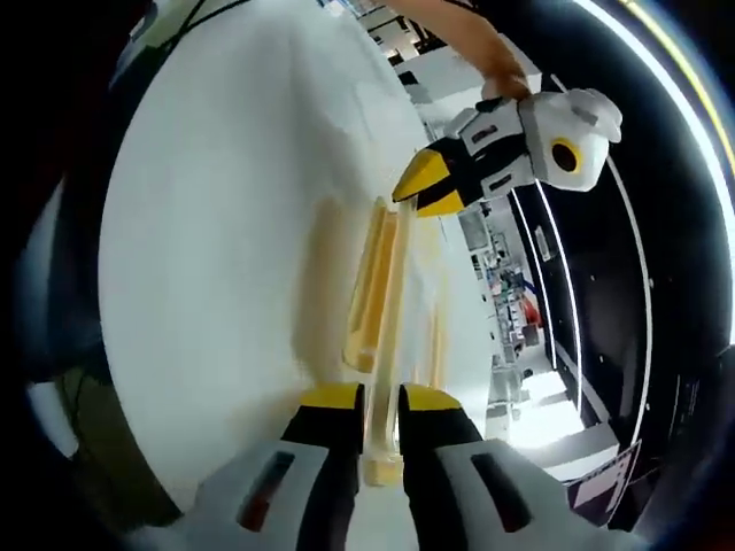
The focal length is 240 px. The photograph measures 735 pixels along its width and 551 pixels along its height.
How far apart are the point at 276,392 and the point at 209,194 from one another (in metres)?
0.086

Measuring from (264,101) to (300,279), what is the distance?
0.125 m

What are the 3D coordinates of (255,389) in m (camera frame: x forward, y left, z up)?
(0.076, 0.049, -0.042)

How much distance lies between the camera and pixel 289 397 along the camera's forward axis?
0.293ft

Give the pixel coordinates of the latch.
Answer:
(373, 287)

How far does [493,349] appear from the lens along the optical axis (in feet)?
7.665

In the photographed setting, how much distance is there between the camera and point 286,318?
0.336ft

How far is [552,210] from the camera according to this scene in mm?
4009

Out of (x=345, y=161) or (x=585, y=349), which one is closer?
(x=345, y=161)

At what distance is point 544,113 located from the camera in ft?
0.375

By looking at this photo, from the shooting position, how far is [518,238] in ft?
18.522

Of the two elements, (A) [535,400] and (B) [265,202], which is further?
(A) [535,400]

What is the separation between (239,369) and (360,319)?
2.92 inches

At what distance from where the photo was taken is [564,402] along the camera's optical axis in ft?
12.486

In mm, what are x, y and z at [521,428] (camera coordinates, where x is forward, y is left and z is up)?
(3752, -2890, -3098)

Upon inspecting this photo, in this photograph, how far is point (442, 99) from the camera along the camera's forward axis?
2417 mm

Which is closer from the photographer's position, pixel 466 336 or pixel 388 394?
pixel 388 394

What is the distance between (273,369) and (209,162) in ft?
0.311
